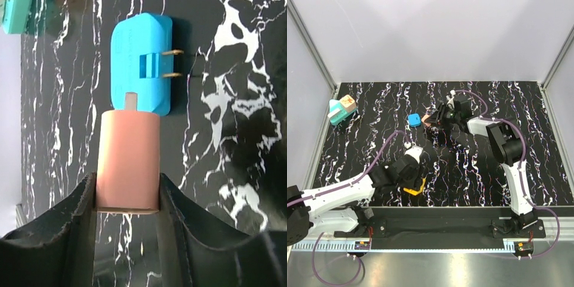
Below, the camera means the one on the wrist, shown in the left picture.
The straight-line distance between the small salmon-orange block at 127,155 and the bright-blue block at 142,64 is 9 cm.
The camera's distance to the small salmon-orange block at 127,155 comes out to 12 cm.
Seen from the camera, the bright-blue block at 142,64 lies at a depth of 18 cm.
In the real scene, the point at 207,30 and the point at 278,31 are separated by 4 cm, point to point.
The camera's distance to the point at 219,32 comes out to 15 cm.
From where the picture was taken, the point at 208,105 is about 16 cm away.
From where the picture was taken, the point at 224,161 is about 16 cm away.
Comparing the point at 278,31 and the point at 207,30, the smaller distance from the camera belongs to the point at 278,31.
